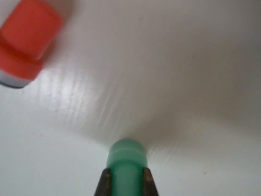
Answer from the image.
measured depth of the point at [106, 75] - 90 mm
measured depth of the green stamp near [126, 158] - 95 mm
measured depth of the point at [17, 94] - 90 mm
measured depth of the point at [192, 139] - 113 mm
measured depth of the point at [3, 149] - 106 mm
measured depth of the point at [188, 184] - 130 mm
closer one (the point at [174, 188], the point at [100, 19]) - the point at [100, 19]
